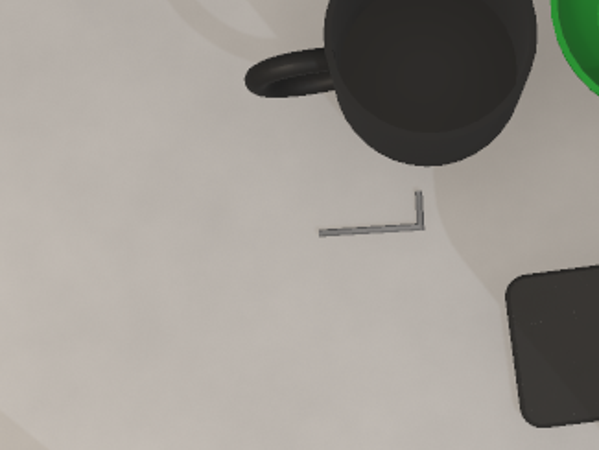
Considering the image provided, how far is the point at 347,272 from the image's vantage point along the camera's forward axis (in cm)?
87.1

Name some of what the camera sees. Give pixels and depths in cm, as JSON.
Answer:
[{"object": "mug", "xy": [419, 47], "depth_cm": 87.3}]

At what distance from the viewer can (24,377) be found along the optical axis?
0.876 meters

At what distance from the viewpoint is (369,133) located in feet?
2.696

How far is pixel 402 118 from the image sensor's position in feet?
2.858
